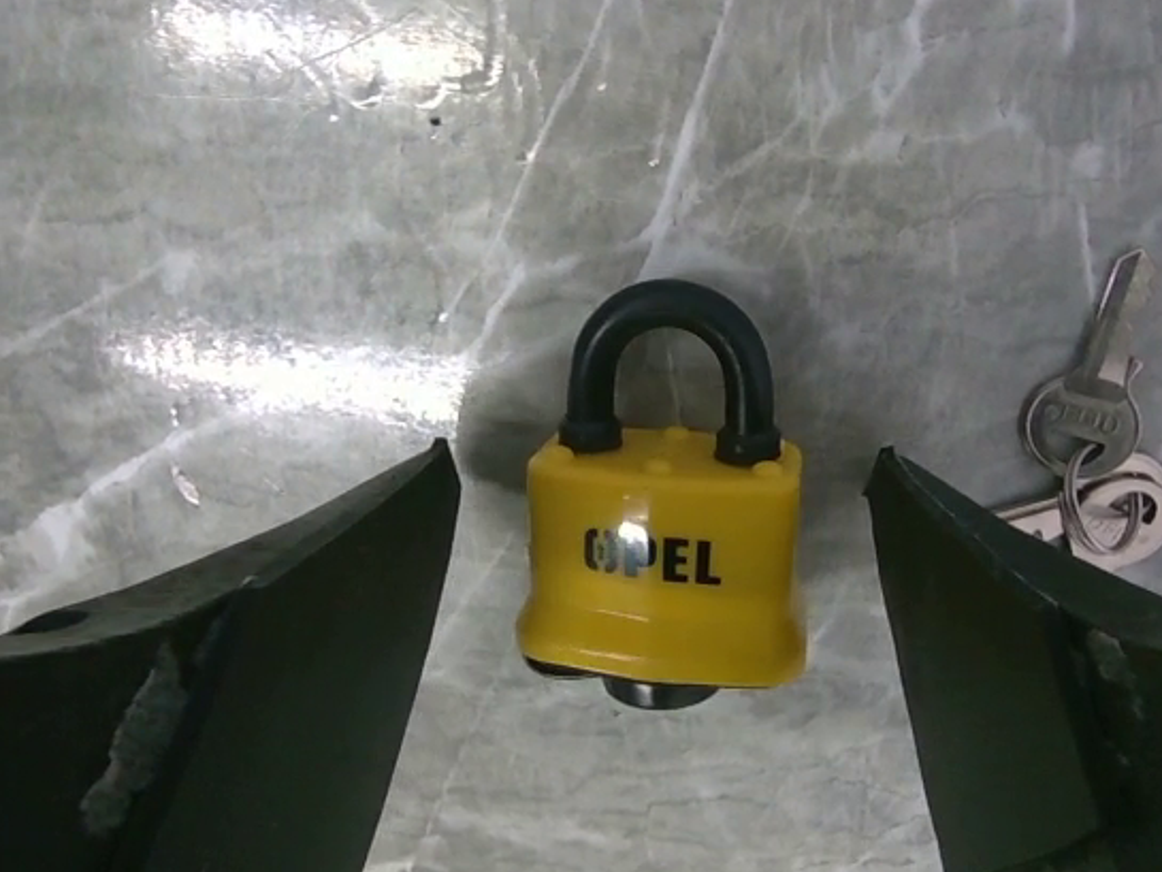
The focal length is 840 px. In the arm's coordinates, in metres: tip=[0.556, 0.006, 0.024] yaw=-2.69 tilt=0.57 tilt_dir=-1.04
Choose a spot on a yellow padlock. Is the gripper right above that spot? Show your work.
Yellow padlock: pixel (662, 595)
Spot straight below the gripper: (659, 470)
Error right in the picture ~ 0.002 m
Error up in the picture ~ -0.011 m
Picture right, in the arm's axes = (cos(yaw), sin(yaw)) = (cos(-2.69), sin(-2.69)) = (-0.900, -0.436)
Picture up, in the arm's axes = (-sin(yaw), cos(yaw)) = (0.436, -0.900)
Move = error right * picture right + error up * picture up = 0.002 * (-0.900, -0.436) + (-0.011) * (0.436, -0.900) = (-0.007, 0.009) m
New position = tip + move = (0.556, 0.006) + (-0.007, 0.009) = (0.549, 0.015) m
Length of the move = sqrt((-0.007)**2 + 0.009**2) = 0.011 m
Lined up (within 0.02 m)? 0.011 < 0.02, so yes
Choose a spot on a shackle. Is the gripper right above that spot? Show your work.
Shackle: pixel (653, 305)
Spot straight below the gripper: (659, 470)
Error right in the picture ~ 0.001 m
Error up in the picture ~ 0.032 m
Picture right, in the arm's axes = (cos(yaw), sin(yaw)) = (cos(-2.69), sin(-2.69)) = (-0.900, -0.436)
Picture up, in the arm's axes = (-sin(yaw), cos(yaw)) = (0.436, -0.900)
Move = error right * picture right + error up * picture up = 0.001 * (-0.900, -0.436) + 0.032 * (0.436, -0.900) = (0.013, -0.029) m
New position = tip + move = (0.556, 0.006) + (0.013, -0.029) = (0.569, -0.023) m
Length of the move = sqrt(0.013**2 + (-0.029)**2) = 0.032 m
Lined up (within 0.02 m)? 0.032 >= 0.02, so no
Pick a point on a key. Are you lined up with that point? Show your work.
Key: pixel (1088, 408)
Spot straight below the gripper: (659, 470)
Error right in the picture ~ 0.075 m
Error up in the picture ~ 0.011 m
Picture right, in the arm's axes = (cos(yaw), sin(yaw)) = (cos(-2.69), sin(-2.69)) = (-0.900, -0.436)
Picture up, in the arm's axes = (-sin(yaw), cos(yaw)) = (0.436, -0.900)
Move = error right * picture right + error up * picture up = 0.075 * (-0.900, -0.436) + 0.011 * (0.436, -0.900) = (-0.063, -0.043) m
New position = tip + move = (0.556, 0.006) + (-0.063, -0.043) = (0.493, -0.037) m
Length of the move = sqrt((-0.063)**2 + (-0.043)**2) = 0.076 m
Lined up (within 0.02 m)? 0.076 >= 0.02, so no
